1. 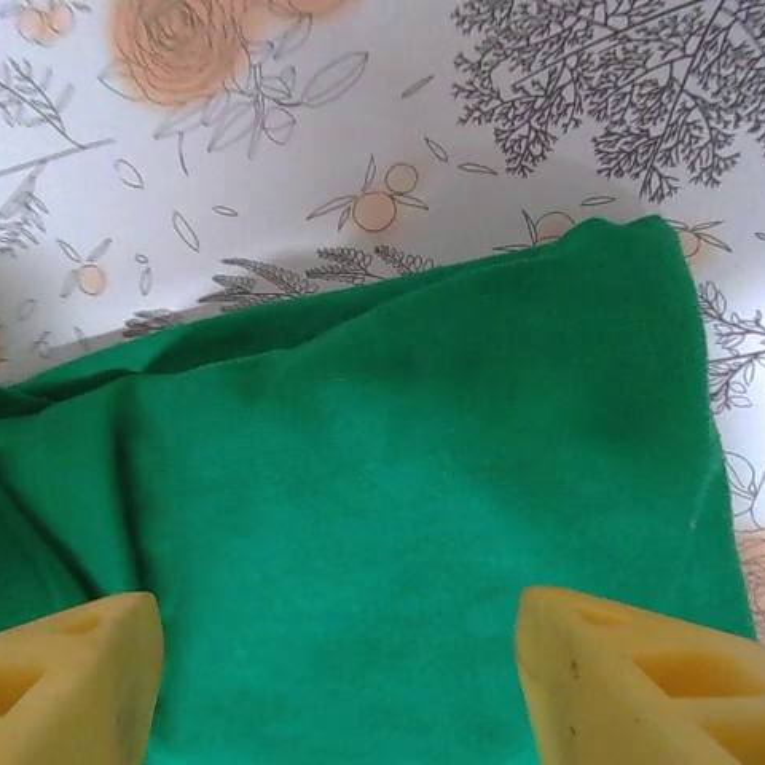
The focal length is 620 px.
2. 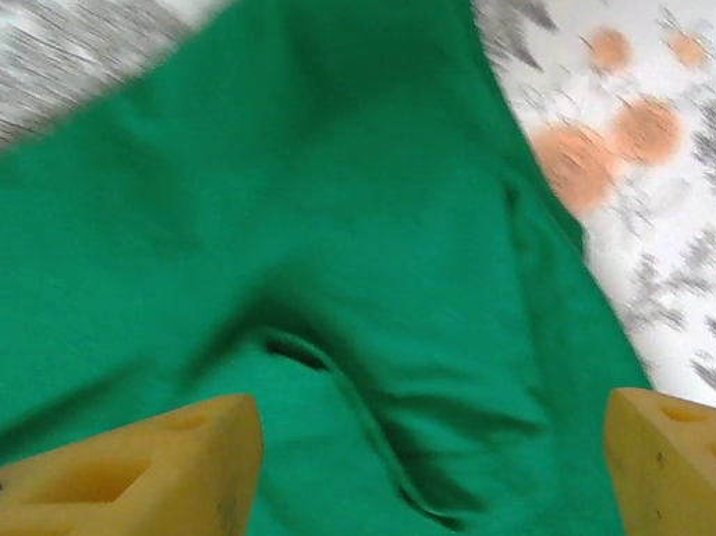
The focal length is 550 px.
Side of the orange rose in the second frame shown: right.
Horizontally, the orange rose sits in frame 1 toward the left.
